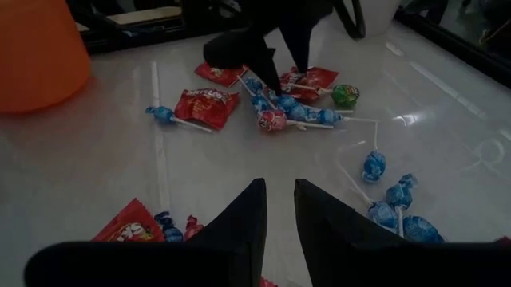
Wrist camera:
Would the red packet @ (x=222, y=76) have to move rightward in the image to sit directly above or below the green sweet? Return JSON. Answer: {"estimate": "yes"}
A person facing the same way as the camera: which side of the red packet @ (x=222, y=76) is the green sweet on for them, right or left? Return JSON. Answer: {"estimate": "right"}
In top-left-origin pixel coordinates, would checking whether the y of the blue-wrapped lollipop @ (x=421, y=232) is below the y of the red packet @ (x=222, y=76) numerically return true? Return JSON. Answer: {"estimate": "no"}
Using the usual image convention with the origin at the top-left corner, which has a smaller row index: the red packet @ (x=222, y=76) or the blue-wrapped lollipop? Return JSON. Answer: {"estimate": "the red packet"}
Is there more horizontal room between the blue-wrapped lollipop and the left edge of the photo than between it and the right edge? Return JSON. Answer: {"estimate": "yes"}
